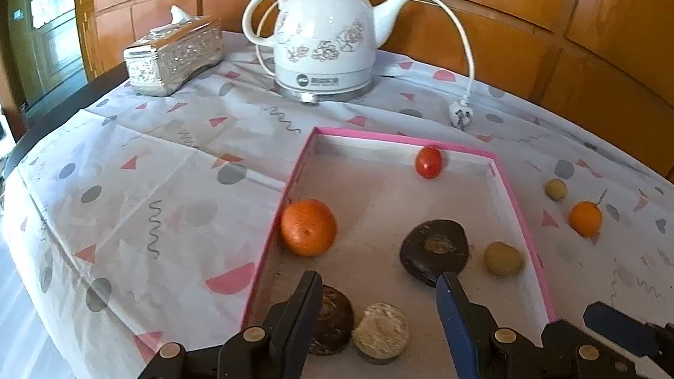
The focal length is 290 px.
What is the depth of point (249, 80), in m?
0.407
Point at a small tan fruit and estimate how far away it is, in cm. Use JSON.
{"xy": [503, 258], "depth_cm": 19.9}
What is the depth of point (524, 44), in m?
0.391
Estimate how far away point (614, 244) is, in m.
0.271
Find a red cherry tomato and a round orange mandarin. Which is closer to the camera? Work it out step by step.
Red cherry tomato: pixel (429, 161), depth ≈ 26.8 cm
Round orange mandarin: pixel (308, 227), depth ≈ 18.1 cm
Depths: 18.1 < 26.8
Closer to the camera: round orange mandarin
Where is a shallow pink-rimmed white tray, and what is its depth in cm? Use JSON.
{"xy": [364, 201], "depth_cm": 24.8}
